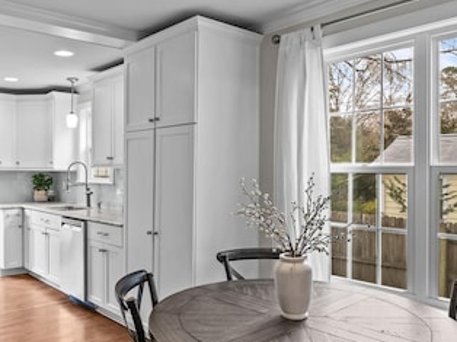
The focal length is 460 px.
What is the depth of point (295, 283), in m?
1.79
